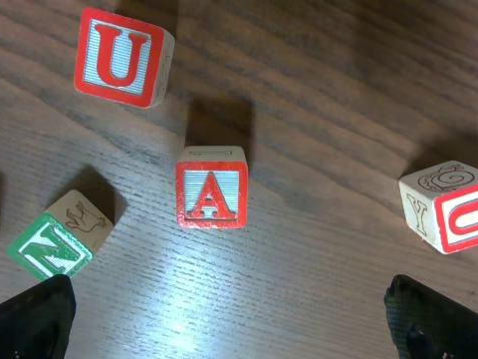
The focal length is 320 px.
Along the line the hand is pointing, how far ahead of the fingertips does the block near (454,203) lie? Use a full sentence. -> Depth-wise, along the approach, the block near (454,203) lies in front of the fingers by 50 mm.
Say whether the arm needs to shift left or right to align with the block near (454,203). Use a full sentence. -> Aligning the TCP with the block near (454,203) requires a shift to the right.
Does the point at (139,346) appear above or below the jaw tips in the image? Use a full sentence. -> In the image, the point at (139,346) is below the jaw tips.
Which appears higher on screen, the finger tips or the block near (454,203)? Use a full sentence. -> The block near (454,203) is higher in the picture.
